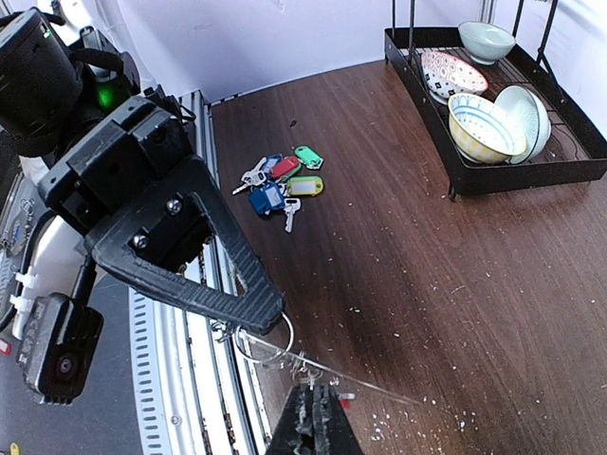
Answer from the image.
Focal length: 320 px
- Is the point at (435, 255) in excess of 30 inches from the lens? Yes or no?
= No.
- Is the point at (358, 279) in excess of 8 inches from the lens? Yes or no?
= Yes.
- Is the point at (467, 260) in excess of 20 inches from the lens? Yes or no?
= No.
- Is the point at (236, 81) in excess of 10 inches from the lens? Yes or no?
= Yes.
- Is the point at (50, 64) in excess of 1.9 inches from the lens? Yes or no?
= Yes.
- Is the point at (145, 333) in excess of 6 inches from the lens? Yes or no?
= Yes.
